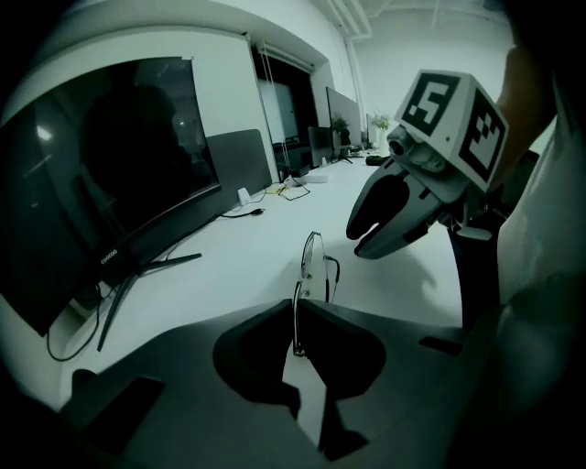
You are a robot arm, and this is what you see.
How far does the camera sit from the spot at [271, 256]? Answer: The spot at [271, 256] lies at roughly 25.1 centimeters from the camera.
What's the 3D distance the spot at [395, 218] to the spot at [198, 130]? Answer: Going straight from the spot at [395, 218] to the spot at [198, 130] covers 42.6 centimeters.
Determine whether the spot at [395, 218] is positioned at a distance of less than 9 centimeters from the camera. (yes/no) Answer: No.
